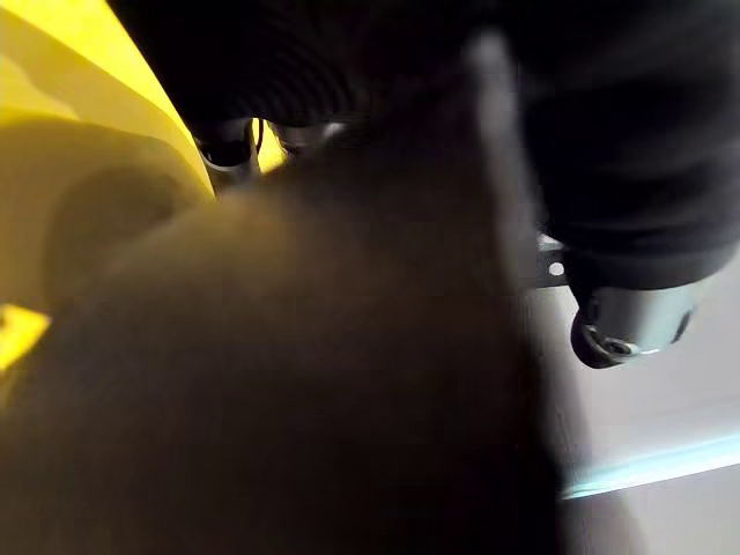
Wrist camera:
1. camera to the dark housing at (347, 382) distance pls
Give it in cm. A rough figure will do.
Approx. 5 centimetres.
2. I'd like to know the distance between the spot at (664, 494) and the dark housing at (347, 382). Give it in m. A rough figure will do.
Approx. 0.77 metres.
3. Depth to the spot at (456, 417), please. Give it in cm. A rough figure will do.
Approx. 4 centimetres.
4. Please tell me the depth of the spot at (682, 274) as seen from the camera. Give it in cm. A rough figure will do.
Approx. 7 centimetres.
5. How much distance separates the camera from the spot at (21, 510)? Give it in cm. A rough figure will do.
Approx. 5 centimetres.
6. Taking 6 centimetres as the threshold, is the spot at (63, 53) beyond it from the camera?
Yes.
